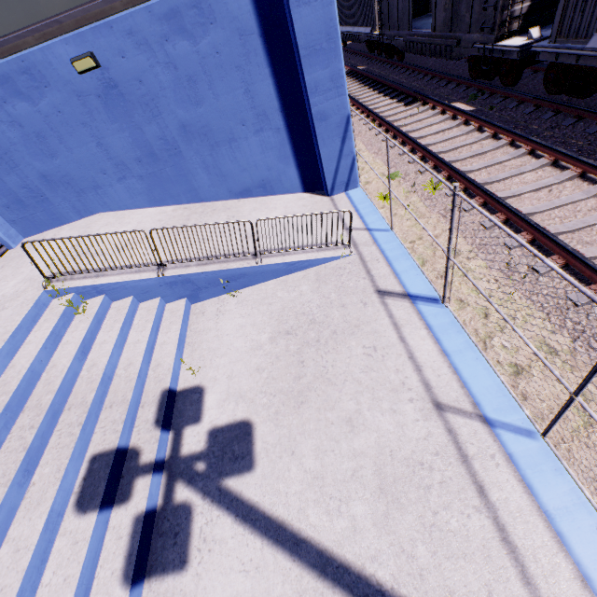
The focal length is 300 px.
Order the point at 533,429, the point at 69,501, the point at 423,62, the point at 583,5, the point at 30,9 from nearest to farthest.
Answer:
the point at 533,429, the point at 69,501, the point at 30,9, the point at 583,5, the point at 423,62

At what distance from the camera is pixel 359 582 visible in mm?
3055

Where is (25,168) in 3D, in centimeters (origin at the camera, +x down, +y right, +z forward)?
(-337, -706, 772)

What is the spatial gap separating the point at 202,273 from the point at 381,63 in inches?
818

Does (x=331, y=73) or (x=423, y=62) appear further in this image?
(x=423, y=62)

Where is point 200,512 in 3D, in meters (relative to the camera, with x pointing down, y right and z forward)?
(2.79, -1.28, 3.89)

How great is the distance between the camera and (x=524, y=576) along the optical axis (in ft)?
9.16

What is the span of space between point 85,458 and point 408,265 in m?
6.35

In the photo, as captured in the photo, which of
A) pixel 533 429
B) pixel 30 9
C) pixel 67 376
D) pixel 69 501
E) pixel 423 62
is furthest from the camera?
pixel 423 62

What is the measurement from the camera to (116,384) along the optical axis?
5.21 metres

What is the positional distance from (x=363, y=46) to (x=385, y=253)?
2912 cm

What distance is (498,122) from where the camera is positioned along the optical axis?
9312 mm

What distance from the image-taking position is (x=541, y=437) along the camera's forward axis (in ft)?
11.4

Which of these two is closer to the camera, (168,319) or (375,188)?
(168,319)

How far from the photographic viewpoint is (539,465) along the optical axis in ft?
10.9

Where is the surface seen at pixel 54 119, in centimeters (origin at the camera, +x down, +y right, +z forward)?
(-427, -583, 714)

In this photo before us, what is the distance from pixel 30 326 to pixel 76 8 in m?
6.42

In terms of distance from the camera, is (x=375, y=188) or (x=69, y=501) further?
(x=375, y=188)

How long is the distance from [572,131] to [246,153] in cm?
870

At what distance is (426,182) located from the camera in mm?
8016

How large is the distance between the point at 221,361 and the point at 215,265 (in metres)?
2.21

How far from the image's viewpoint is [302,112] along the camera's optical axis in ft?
25.5

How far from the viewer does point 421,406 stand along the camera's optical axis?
4.09m
